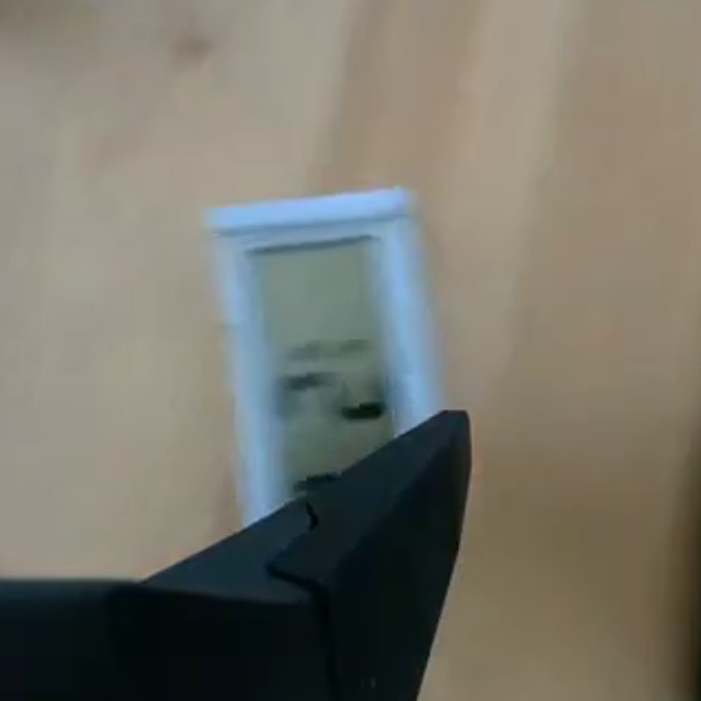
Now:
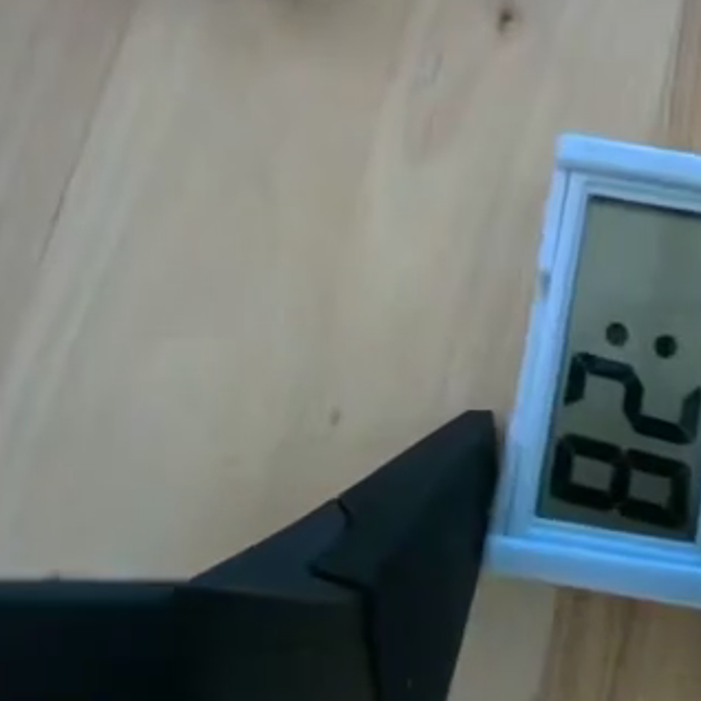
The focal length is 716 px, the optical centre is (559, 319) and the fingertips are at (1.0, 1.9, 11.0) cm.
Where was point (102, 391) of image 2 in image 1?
out of view
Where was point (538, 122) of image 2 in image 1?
[218, 153]
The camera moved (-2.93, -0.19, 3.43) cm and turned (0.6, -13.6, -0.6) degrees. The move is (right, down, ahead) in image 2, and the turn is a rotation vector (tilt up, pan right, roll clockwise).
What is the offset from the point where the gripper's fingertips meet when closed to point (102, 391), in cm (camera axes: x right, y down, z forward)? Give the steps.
Match in image 1: out of view, so can't triangulate
Estimated depth ≈ 10.9 cm
Right of the camera = (x - centre x) · depth / focal length = (102 - 559) · 10.9 / 716 = -7.0 cm
Down from the camera = (y - centre y) · depth / focal length = (391 - 319) · 10.9 / 716 = 1.1 cm
Offset = (right, down, depth) - fingertips = (-7.0, 1.1, 10.9) - (1.0, 1.9, 11.0) = (-8.0, -0.8, -0.1) cm
Would the fingertips close on that exact spot? no
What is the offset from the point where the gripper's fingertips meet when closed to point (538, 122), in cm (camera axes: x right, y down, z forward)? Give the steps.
Match in image 1: (218, 153)
Lens distortion: small
With the camera's turn undone = (218, 153) rotated by (-0.6, 13.6, 0.6) degrees = (411, 171)
Disparity in x = 411 - 538 = -127 px
Pixels from centre = 411 - 559 = -148 px
Depth = (focal length · move right - pixels from centre · move ahead) / disparity = (716 · (-2.93) - (-148) · 3.43) / (-127) = (-2097.88 - (-507.64)) / (-127) = -1590.24 / (-127) = 12.5 cm
Right of the camera = (x - centre x) · depth / focal length = (538 - 559) · 12.5 / 716 = -0.4 cm
Down from the camera = (y - centre y) · depth / focal length = (122 - 319) · 12.5 / 716 = -3.4 cm
Offset = (right, down, depth) - fingertips = (-0.4, -3.4, 12.5) - (1.0, 1.9, 11.0) = (-1.4, -5.3, 1.5) cm
Would the fingertips close on that exact spot? no
